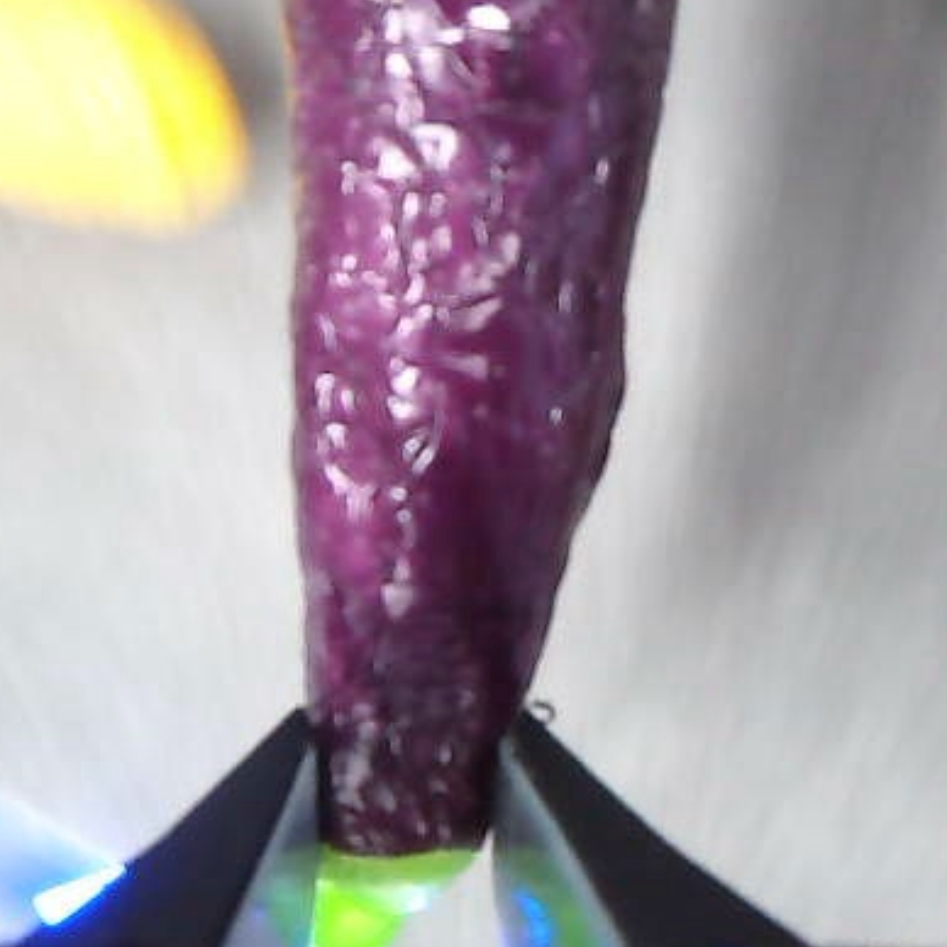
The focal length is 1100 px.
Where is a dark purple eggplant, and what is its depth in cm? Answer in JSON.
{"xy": [477, 76], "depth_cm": 9.0}
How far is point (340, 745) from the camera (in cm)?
11.6
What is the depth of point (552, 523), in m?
0.109
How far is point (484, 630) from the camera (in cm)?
11.0
